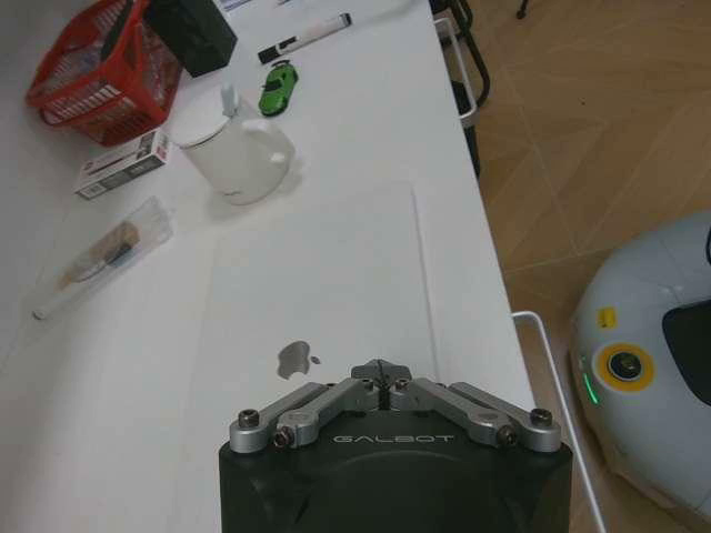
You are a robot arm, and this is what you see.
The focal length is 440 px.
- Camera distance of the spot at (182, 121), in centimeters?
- 44.6 centimeters
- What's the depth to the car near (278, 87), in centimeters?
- 56.3 centimeters
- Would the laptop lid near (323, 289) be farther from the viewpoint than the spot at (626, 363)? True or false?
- false
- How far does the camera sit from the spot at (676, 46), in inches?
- 49.6 inches
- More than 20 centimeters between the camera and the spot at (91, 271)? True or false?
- true
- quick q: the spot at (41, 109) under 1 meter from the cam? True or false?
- true
